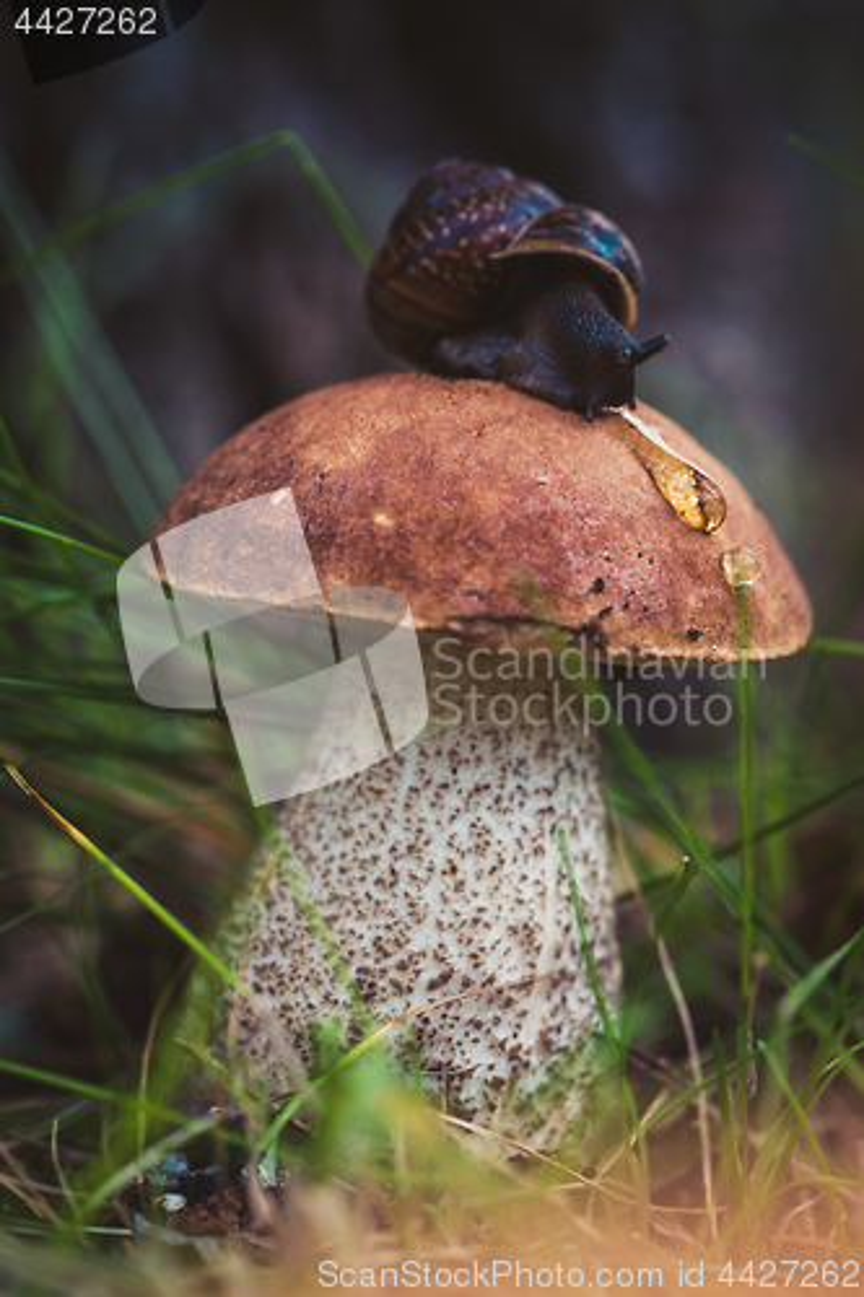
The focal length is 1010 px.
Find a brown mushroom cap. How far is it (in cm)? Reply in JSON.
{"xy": [496, 520], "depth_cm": 11.8}
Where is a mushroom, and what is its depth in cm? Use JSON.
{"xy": [489, 732], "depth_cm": 14.3}
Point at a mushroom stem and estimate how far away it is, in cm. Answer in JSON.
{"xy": [450, 904], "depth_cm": 13.9}
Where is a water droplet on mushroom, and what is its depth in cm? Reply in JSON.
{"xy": [673, 473], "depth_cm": 13.0}
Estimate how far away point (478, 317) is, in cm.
14.7
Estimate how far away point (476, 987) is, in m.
0.138
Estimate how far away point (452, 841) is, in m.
0.140
